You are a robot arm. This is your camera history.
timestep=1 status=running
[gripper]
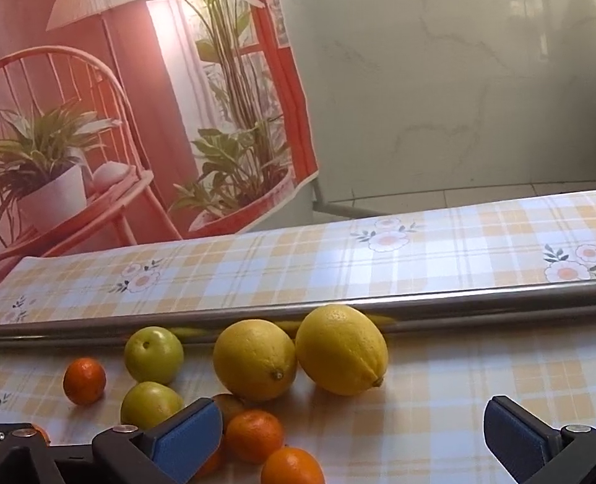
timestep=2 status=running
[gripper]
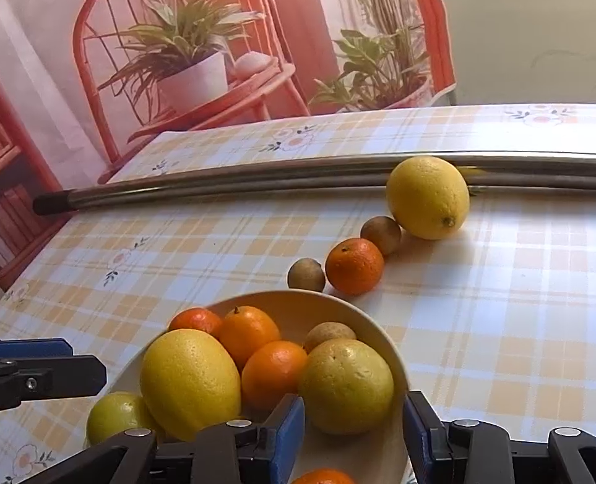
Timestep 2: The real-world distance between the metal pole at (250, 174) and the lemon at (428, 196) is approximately 20.3 centimeters.
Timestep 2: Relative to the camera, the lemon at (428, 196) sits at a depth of 28.8 centimeters.
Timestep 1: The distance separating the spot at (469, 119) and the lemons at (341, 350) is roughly 123.0 centimeters.
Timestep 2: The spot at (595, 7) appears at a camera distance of 100.1 centimeters.
